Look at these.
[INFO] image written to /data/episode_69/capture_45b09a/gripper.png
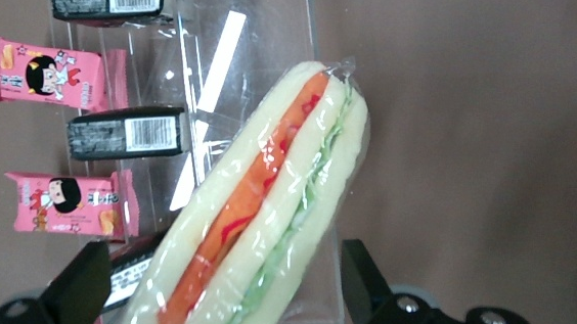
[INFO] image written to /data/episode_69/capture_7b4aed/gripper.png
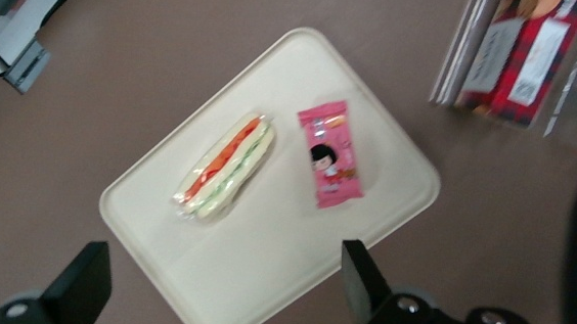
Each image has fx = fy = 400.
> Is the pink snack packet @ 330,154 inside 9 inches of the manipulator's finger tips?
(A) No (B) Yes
A
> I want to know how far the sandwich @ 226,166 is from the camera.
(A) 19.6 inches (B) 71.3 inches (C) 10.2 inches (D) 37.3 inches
A
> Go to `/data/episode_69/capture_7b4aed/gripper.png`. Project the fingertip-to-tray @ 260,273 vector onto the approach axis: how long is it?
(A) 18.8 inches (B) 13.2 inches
B
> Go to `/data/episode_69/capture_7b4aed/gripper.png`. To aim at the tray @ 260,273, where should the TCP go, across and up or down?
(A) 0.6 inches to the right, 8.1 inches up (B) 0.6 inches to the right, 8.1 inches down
B
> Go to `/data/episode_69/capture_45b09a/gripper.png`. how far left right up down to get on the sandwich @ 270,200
0.6 inches to the right, 0.6 inches up
